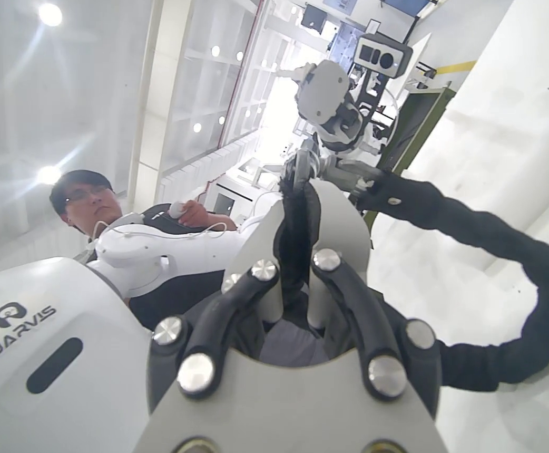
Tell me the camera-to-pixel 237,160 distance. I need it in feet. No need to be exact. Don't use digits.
twenty feet
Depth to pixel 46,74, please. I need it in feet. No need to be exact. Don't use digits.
eight feet
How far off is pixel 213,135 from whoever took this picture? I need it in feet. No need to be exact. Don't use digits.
nineteen feet
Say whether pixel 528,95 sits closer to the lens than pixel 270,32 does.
yes
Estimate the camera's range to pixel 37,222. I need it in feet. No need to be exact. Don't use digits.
ten feet
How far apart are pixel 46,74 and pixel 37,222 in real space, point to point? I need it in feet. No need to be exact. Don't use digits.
six feet
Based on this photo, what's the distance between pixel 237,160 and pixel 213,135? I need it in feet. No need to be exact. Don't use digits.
three feet
